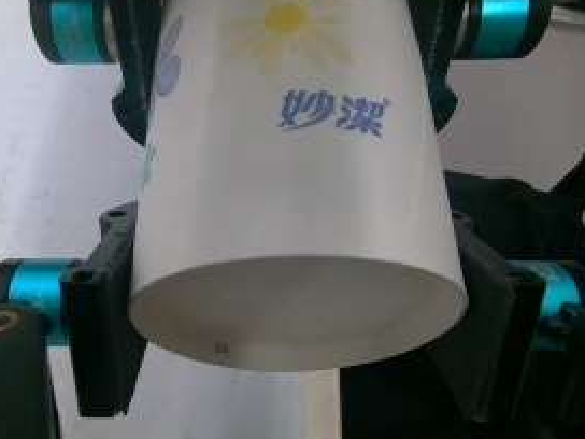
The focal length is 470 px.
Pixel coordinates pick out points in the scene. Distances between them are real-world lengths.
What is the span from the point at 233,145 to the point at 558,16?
134.2 centimetres

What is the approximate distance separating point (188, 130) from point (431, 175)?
37 millimetres

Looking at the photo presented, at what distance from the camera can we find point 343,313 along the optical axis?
80 mm

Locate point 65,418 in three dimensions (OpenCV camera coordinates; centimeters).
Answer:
(-8.8, 7.7, 16.9)

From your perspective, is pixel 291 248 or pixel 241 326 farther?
pixel 241 326

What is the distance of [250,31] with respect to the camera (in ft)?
0.224

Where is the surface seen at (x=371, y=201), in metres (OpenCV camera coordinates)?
(0.010, -0.002, 0.064)

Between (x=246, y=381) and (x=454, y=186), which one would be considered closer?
(x=246, y=381)

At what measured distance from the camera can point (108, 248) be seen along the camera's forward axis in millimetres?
77

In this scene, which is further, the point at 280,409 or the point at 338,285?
the point at 280,409

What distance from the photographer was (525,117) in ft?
3.442

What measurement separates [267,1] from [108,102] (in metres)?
0.190

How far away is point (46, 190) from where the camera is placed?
0.207 meters

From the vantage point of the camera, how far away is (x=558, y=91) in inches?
43.01

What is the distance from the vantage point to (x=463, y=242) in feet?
0.285

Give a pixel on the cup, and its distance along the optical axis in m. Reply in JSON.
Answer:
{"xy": [289, 175], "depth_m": 0.062}

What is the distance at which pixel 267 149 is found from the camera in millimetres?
63
